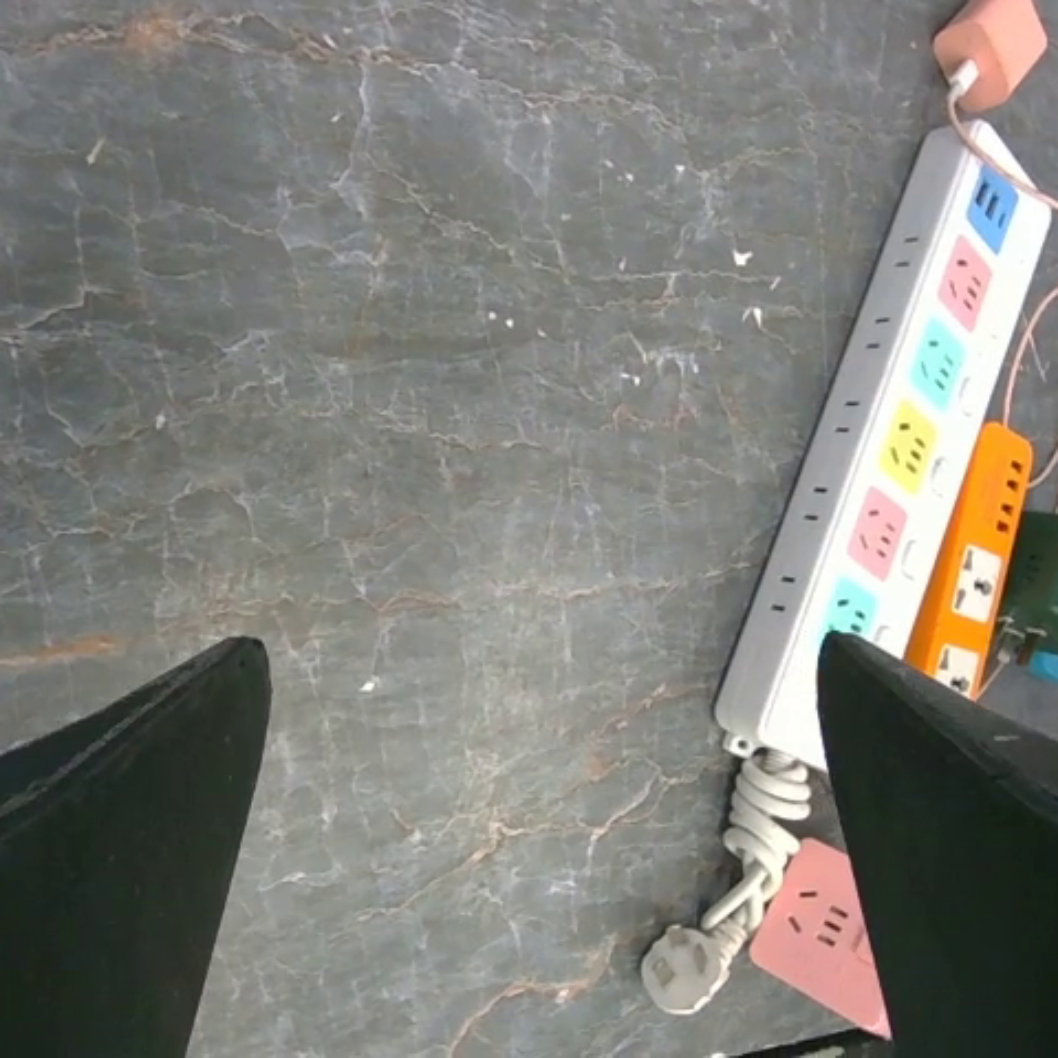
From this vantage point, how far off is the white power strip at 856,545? around 408 mm
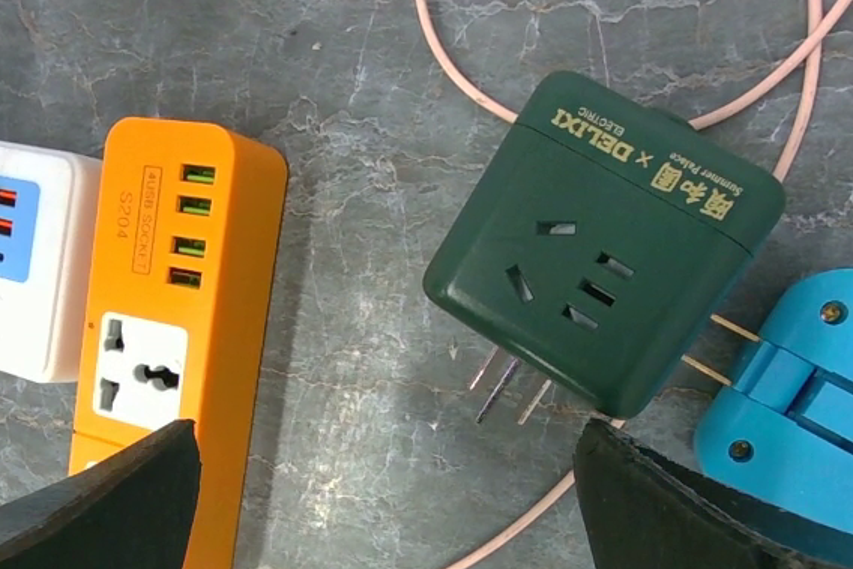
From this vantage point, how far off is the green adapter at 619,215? around 131 mm
